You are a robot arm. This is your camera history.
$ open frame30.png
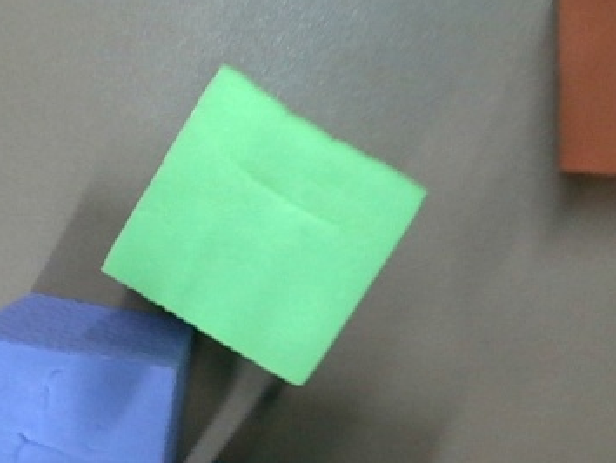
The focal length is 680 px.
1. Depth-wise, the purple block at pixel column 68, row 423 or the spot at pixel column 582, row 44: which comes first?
The purple block at pixel column 68, row 423.
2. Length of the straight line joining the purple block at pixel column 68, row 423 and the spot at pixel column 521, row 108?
17.0 centimetres.
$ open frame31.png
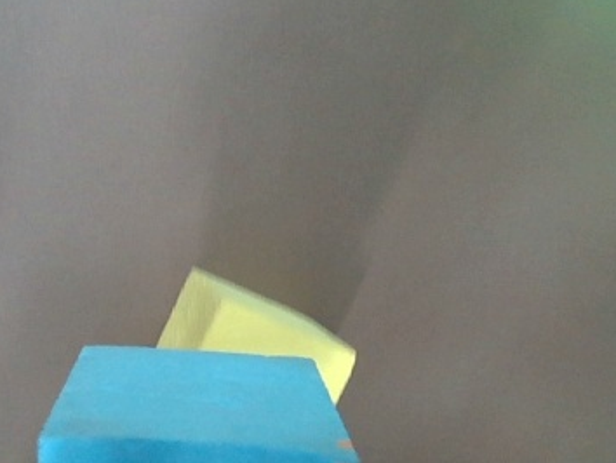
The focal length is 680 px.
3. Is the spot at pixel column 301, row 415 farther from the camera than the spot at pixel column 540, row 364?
No.
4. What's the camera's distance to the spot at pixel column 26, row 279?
27.2 centimetres.
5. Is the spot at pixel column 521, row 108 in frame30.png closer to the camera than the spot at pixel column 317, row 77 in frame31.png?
Yes.
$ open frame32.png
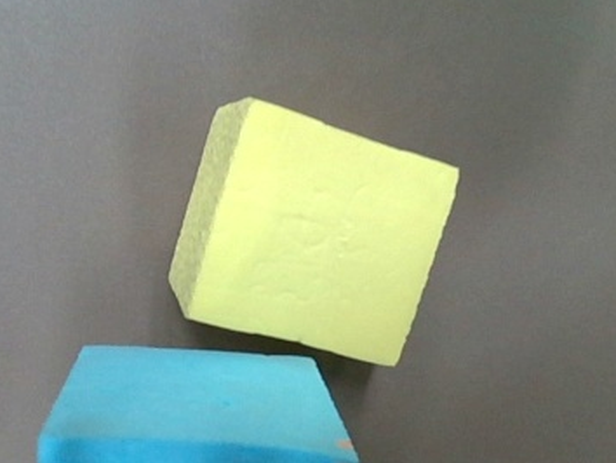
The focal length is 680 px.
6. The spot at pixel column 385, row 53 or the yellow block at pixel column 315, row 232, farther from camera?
The spot at pixel column 385, row 53.
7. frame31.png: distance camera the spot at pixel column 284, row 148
30.2 centimetres.
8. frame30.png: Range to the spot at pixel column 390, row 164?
22.8 centimetres.
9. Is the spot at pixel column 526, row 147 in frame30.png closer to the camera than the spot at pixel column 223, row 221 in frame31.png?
Yes.
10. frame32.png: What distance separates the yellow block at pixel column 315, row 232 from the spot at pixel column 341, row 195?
1.2 centimetres.
